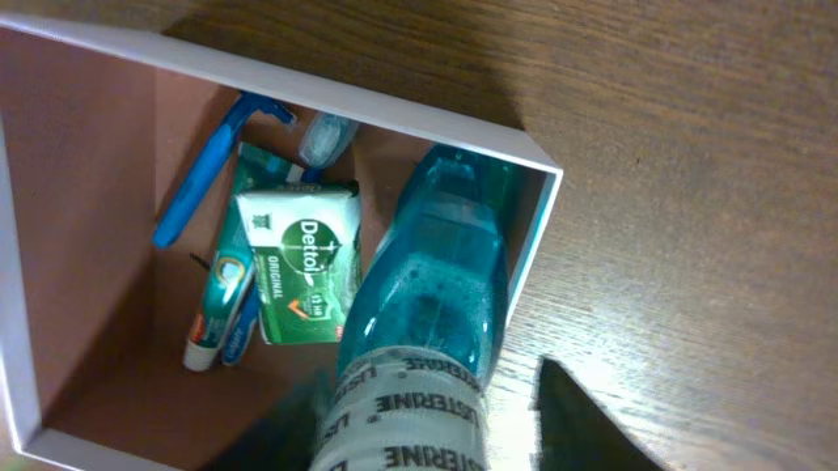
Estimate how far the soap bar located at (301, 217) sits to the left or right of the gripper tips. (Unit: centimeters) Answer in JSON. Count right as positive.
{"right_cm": -5.3}

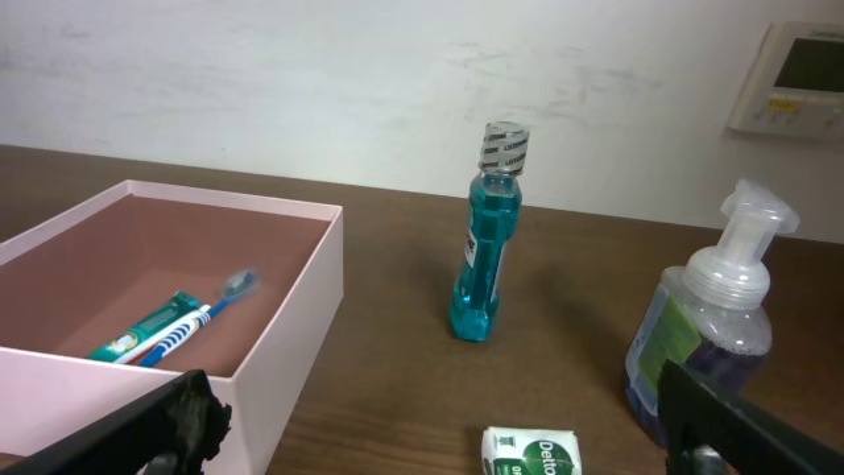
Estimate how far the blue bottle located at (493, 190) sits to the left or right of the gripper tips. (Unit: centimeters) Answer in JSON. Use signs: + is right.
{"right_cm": 5.1}

